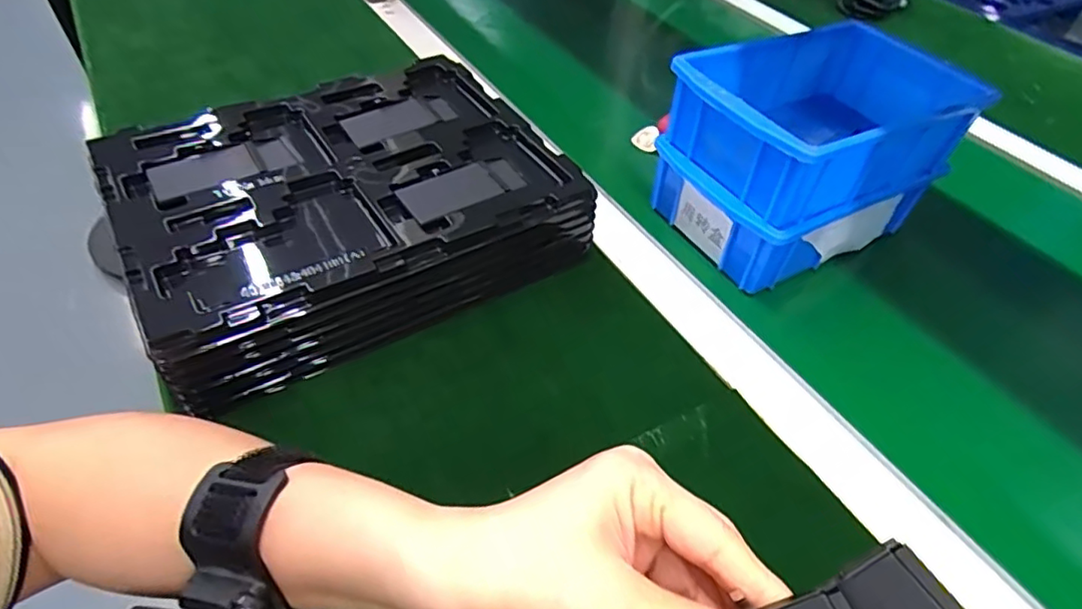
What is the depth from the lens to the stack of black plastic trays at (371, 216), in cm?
41.7
